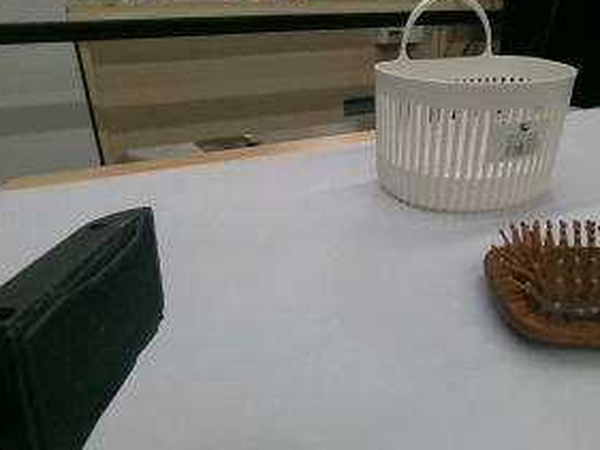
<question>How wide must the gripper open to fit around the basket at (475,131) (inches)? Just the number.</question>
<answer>6</answer>
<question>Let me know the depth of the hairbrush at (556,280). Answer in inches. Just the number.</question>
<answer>9</answer>
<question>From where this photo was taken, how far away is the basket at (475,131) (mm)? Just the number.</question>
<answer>321</answer>
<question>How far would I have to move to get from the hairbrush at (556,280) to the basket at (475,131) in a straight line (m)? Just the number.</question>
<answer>0.13</answer>
